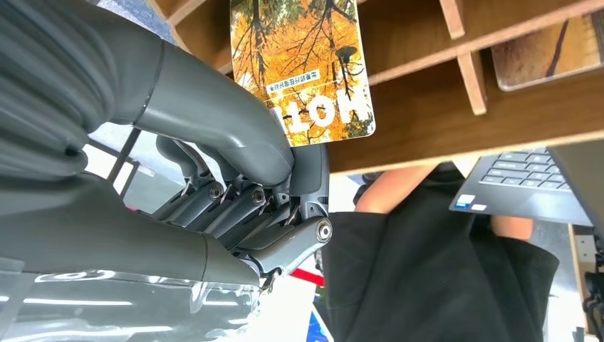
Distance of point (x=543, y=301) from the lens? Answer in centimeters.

61.3

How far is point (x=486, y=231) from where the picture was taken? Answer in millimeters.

678

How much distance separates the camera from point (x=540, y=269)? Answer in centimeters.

63.6

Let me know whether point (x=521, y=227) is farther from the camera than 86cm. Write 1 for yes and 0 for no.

0

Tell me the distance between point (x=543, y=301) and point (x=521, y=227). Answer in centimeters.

14.8

